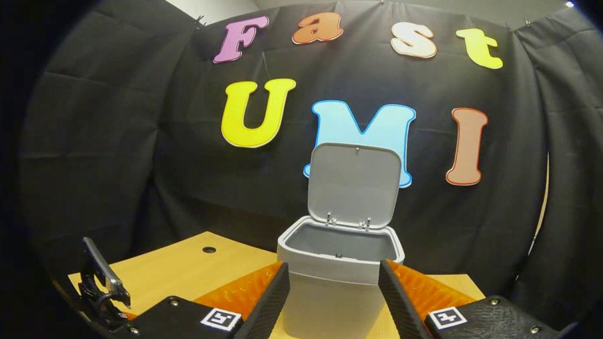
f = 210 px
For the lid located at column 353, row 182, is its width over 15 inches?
no
